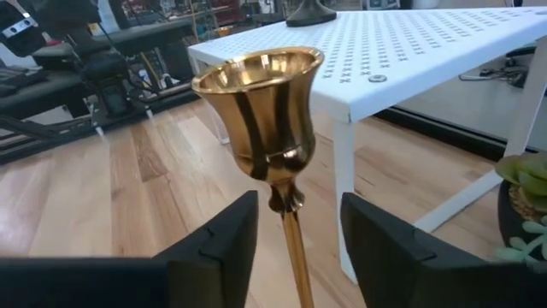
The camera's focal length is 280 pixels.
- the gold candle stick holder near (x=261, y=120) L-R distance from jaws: Left: 0.5in.
